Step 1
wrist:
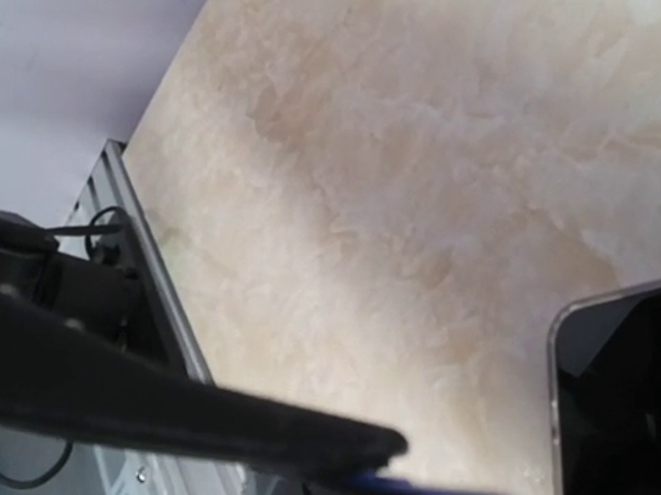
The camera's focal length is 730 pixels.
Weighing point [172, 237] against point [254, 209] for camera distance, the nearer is point [254, 209].
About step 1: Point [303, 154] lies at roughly 40 cm from the camera.
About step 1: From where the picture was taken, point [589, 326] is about 23 cm away.
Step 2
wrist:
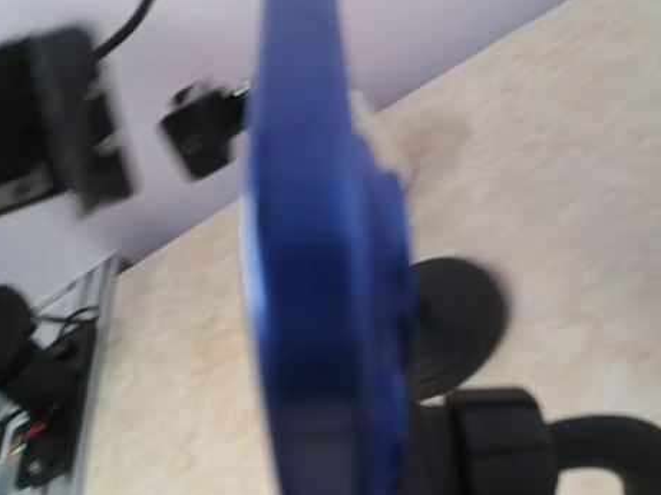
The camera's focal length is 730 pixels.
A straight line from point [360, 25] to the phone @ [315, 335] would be 74 cm long.
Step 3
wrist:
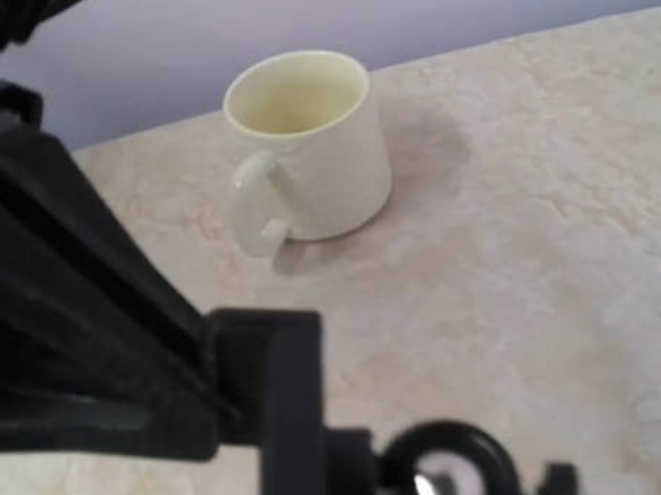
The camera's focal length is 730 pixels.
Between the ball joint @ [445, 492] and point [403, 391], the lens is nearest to the ball joint @ [445, 492].
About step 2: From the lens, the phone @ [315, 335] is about 4 cm away.
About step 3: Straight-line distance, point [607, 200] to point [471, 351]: 15 cm.
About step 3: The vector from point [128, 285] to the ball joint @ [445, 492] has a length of 8 cm.
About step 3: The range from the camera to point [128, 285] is 16 cm.
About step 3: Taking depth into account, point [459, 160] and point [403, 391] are 19 cm apart.
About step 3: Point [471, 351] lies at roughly 40 cm from the camera.
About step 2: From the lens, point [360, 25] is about 75 cm away.
